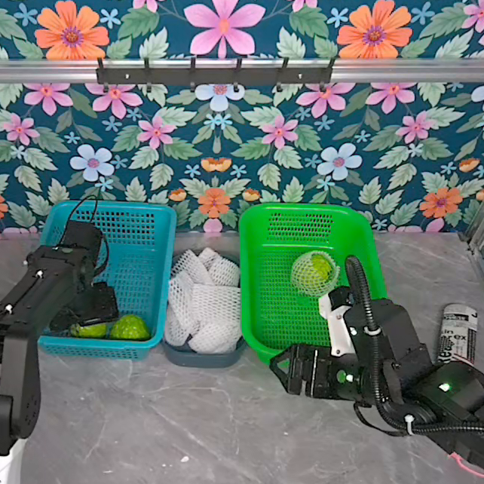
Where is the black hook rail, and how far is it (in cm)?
(192, 75), 93.5 cm
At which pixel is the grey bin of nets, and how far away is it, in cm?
(177, 356), 101.1 cm
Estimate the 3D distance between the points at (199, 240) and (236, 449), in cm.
48.4
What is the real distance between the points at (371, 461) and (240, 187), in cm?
58.9
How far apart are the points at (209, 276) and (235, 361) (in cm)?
17.0
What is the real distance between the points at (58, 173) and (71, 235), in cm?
32.4
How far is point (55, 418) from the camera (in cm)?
96.0
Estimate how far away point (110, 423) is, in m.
0.954
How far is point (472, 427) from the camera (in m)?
0.515
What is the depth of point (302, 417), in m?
0.961
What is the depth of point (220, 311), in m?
1.010
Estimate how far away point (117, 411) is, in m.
0.965
